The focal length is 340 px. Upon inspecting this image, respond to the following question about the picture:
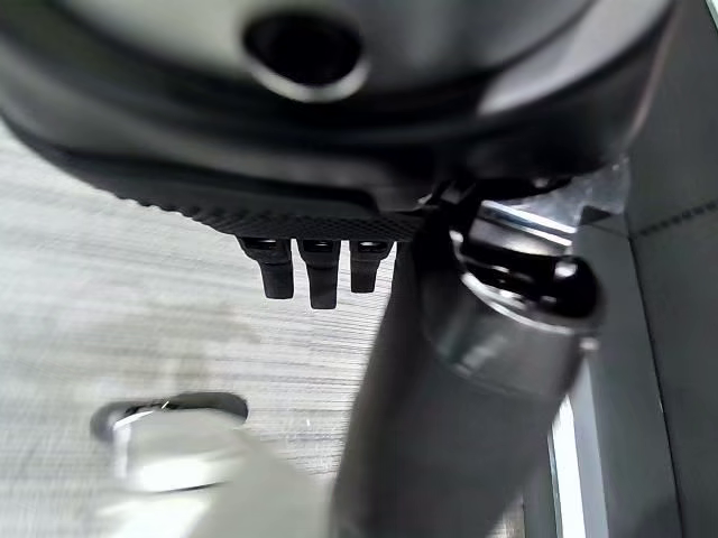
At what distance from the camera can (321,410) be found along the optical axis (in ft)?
2.060

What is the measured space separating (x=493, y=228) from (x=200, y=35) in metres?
0.057

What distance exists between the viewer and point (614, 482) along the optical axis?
2.125 ft

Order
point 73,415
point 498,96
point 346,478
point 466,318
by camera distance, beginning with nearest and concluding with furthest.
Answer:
point 498,96 < point 466,318 < point 346,478 < point 73,415

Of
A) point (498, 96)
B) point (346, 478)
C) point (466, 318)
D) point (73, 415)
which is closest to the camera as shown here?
point (498, 96)

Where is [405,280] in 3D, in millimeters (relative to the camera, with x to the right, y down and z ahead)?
(7, 0, 80)

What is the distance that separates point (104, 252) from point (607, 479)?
0.976 metres

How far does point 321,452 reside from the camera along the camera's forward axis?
2.024 ft

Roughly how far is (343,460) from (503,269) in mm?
77

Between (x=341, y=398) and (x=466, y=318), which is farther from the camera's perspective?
(x=341, y=398)

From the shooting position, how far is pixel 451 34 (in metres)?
0.041

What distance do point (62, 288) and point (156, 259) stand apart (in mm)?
132

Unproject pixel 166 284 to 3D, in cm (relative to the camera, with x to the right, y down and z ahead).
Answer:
(-34.8, 0.4, 56.8)

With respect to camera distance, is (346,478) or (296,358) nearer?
(346,478)

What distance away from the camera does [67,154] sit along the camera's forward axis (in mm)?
53

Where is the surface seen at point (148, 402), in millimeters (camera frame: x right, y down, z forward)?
(-352, 189, 529)

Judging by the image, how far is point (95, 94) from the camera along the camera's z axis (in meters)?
0.044

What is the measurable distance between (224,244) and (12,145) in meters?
0.345

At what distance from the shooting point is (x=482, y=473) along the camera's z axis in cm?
8.6

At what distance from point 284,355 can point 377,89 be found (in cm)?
61.8

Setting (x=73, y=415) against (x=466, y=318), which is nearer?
(x=466, y=318)

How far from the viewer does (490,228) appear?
0.070 metres

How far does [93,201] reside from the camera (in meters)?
0.551
